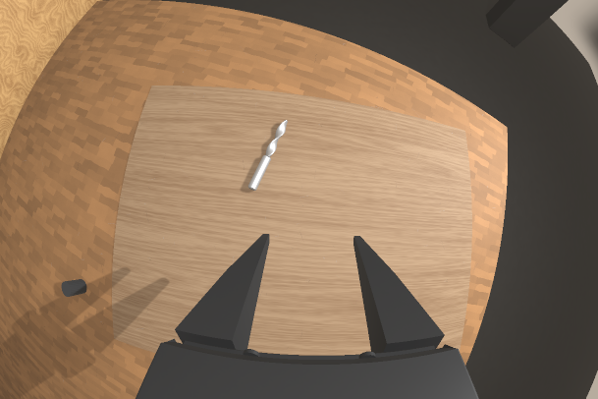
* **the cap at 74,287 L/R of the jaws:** left
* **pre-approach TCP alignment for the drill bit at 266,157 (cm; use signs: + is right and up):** (-5, +1)
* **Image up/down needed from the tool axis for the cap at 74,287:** down
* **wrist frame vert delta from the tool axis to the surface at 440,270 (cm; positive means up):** -11
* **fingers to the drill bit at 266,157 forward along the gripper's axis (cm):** 13
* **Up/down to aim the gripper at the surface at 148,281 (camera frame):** down
